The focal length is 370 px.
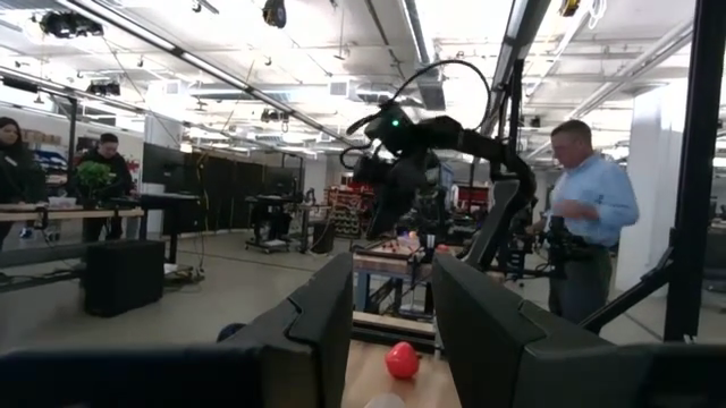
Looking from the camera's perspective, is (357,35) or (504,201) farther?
(357,35)

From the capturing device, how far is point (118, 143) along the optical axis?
11.393 ft

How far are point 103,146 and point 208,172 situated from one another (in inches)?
69.01

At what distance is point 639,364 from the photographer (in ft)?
0.123

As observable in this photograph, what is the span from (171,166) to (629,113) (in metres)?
5.610

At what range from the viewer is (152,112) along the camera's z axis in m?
5.047

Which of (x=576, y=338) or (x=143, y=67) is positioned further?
(x=143, y=67)

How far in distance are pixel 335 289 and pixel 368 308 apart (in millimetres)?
1837

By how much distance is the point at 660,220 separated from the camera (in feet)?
12.263

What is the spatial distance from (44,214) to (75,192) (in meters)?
0.488

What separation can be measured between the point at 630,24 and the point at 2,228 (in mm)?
5352

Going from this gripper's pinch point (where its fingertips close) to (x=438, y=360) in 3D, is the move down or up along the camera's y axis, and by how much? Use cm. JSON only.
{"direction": "down", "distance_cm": 28.2}

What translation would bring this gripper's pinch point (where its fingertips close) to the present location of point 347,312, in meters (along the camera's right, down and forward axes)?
(-0.014, 0.006, -0.022)

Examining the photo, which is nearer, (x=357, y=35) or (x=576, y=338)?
(x=576, y=338)

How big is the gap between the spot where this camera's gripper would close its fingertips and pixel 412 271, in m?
1.589

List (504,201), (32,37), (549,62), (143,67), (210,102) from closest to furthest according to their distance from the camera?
(504,201) < (549,62) < (32,37) < (143,67) < (210,102)

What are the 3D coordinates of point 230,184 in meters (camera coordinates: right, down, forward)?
(-1.982, -0.334, 5.397)

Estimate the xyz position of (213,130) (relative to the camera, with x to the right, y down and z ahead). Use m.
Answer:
(-2.257, -1.131, 5.446)

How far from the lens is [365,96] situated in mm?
5069

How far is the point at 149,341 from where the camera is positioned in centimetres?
255.4

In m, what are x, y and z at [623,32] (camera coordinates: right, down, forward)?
(2.417, -1.638, 3.404)

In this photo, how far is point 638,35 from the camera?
11.319 feet

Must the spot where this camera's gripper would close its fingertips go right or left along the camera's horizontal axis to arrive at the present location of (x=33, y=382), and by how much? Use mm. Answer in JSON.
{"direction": "left", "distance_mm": 43}

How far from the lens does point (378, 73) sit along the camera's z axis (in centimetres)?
475.5

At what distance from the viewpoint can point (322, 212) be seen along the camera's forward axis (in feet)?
18.098

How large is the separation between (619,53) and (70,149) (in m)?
5.574

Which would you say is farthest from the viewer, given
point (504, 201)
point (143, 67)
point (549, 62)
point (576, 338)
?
point (143, 67)
